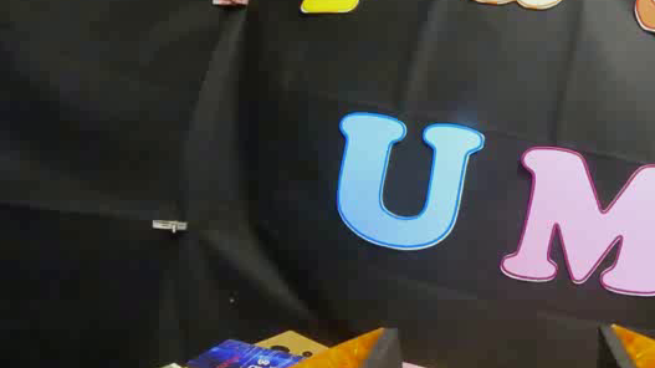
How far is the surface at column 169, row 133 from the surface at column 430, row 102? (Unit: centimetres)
76.1 centimetres
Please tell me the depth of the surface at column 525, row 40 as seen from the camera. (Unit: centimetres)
74.6 centimetres
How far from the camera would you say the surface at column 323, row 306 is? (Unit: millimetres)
1025 millimetres
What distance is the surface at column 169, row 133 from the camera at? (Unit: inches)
45.0 inches
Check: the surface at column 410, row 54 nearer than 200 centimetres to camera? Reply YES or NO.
YES
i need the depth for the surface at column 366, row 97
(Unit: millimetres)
954 millimetres
